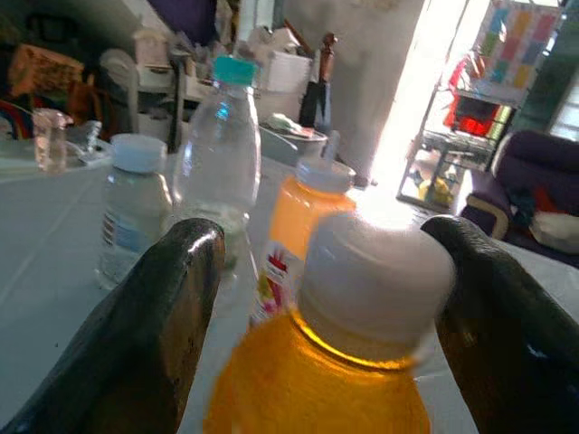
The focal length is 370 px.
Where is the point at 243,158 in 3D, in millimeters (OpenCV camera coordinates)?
(-32, -39, 259)

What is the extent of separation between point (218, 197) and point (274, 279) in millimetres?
71

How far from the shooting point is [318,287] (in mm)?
71

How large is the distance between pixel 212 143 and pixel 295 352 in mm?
207

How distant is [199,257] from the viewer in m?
0.079

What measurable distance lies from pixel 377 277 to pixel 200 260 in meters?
0.037

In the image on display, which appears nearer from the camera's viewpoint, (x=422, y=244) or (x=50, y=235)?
(x=422, y=244)

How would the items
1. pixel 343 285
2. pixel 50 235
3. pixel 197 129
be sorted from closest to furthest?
pixel 343 285, pixel 197 129, pixel 50 235

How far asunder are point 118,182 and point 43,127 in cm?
104.5

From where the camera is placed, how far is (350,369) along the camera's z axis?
2.91 inches

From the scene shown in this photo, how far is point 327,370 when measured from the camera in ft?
0.243

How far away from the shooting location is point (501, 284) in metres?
0.066

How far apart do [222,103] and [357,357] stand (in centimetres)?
21.7

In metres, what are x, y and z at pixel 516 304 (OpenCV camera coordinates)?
(0.039, 0.016, 0.063)

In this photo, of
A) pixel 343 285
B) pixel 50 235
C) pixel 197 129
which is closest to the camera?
pixel 343 285

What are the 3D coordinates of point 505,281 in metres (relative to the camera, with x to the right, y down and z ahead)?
(0.039, 0.012, 0.066)

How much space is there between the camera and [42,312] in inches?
10.88

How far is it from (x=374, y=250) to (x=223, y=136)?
20.7 centimetres

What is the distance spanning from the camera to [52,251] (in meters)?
0.342

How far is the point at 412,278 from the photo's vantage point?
67 mm

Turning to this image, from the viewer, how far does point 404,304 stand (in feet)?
0.221

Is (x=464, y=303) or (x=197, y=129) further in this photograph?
(x=197, y=129)
